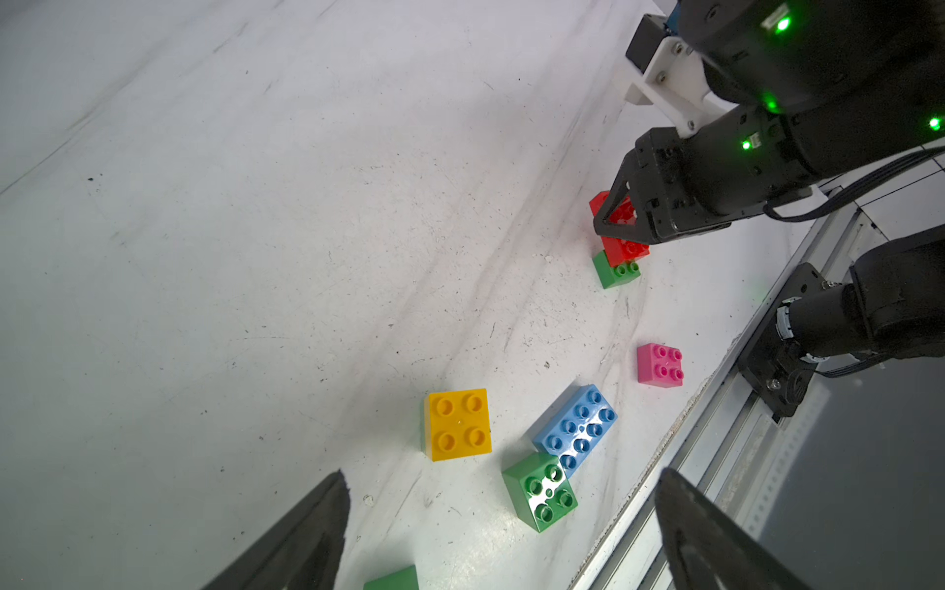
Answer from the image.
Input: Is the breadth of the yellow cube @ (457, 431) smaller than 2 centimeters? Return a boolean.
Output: false
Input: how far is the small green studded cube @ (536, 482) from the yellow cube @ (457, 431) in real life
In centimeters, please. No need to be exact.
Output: It comes to 8 centimeters.
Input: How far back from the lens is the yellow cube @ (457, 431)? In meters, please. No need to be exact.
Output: The depth is 0.17 meters.
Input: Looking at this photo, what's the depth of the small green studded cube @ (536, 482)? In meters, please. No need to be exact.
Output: Looks like 0.21 meters.
